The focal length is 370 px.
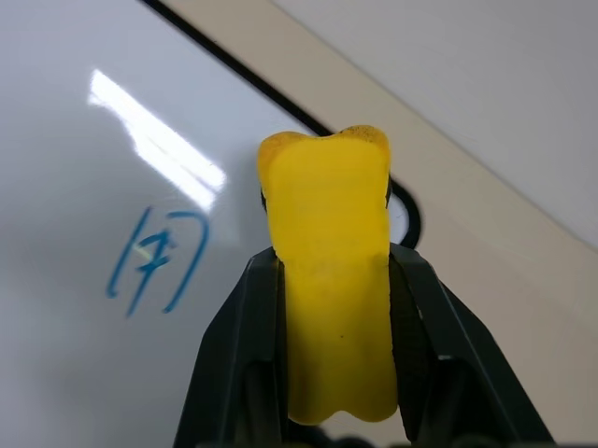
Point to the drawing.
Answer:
(154, 257)

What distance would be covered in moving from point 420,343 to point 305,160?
5.2cm

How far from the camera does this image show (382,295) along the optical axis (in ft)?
0.276

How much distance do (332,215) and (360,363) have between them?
3.5cm

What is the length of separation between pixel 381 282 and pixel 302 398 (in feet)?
0.103

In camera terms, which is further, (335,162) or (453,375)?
(335,162)

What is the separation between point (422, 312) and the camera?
0.068 m

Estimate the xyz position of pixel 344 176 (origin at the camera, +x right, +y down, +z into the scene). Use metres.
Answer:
(0.013, -0.012, 0.095)

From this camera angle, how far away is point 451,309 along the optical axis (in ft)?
0.228

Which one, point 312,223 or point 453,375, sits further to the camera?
point 312,223

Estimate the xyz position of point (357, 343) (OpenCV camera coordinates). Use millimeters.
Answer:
(14, 27, 82)

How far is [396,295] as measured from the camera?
0.263ft

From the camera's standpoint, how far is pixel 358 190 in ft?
0.309

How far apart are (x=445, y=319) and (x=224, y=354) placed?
40 mm

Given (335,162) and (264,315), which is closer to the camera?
(264,315)

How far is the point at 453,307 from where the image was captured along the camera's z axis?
0.071 m

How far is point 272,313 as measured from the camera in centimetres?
6.9

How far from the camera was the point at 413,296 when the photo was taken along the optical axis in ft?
0.235
